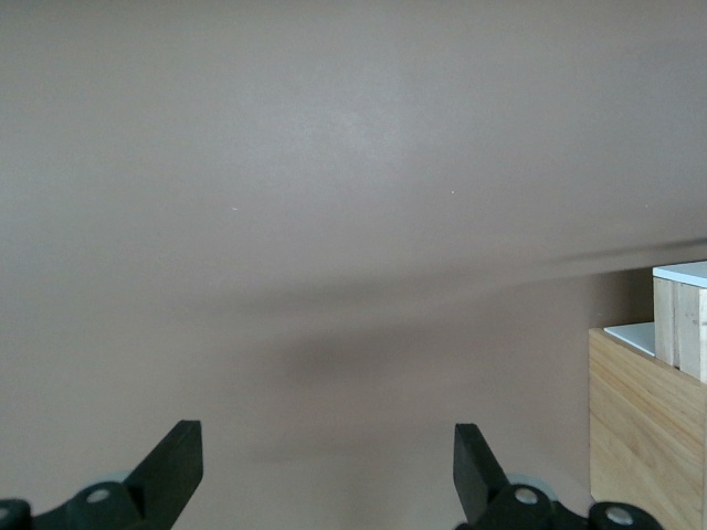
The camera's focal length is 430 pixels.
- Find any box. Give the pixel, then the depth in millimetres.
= x=642, y=442, 489 mm
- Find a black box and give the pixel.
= not found
